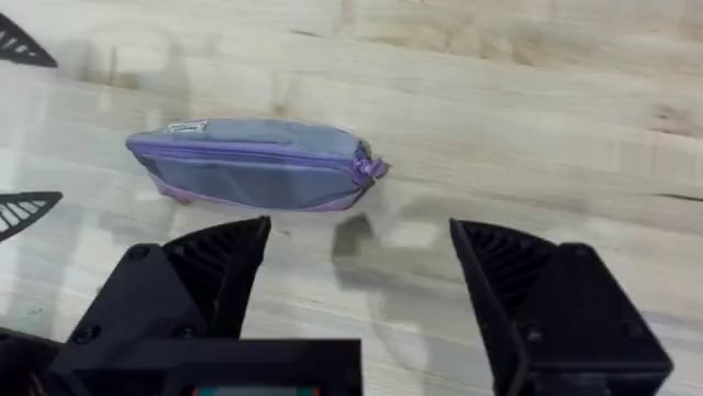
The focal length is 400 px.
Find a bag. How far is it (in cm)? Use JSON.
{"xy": [269, 164], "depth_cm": 35.2}
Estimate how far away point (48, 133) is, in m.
0.452
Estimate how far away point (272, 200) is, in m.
0.383
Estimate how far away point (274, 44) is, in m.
0.431
